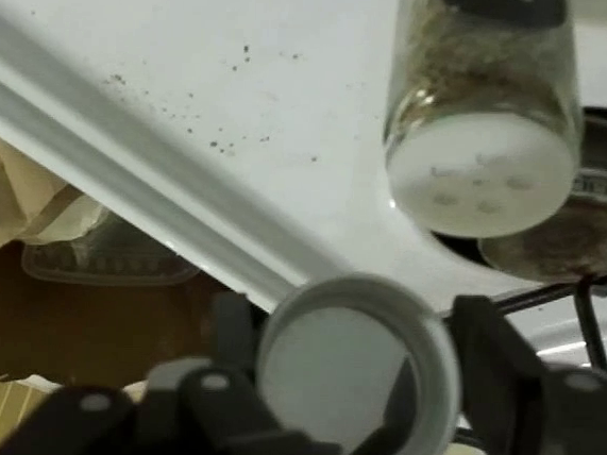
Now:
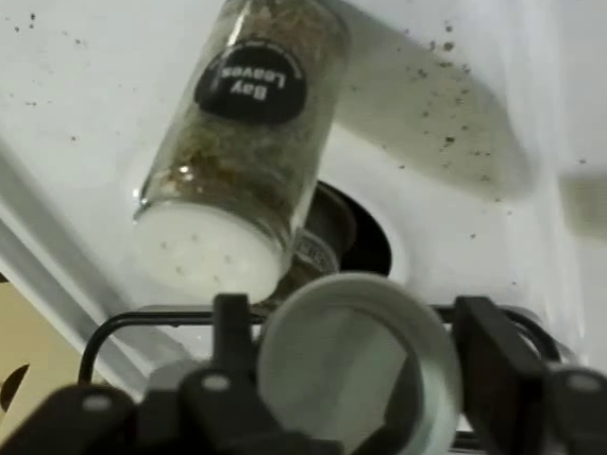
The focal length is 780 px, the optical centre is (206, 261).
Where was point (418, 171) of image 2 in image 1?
out of view
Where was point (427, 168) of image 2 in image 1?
out of view
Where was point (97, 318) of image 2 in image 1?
hidden
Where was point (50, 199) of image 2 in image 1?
[305, 231]
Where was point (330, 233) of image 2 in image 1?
out of view
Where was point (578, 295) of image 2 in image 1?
out of view
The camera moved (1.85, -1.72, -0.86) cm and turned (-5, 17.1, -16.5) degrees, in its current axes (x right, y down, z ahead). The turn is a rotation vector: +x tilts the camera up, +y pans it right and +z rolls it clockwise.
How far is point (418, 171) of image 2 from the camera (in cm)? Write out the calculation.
Same point in image 1: out of view, so can't triangulate
Depth by eye ≈ 27.4 cm
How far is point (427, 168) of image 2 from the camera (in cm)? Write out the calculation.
Same point in image 1: out of view, so can't triangulate
Depth by eye ≈ 27.0 cm
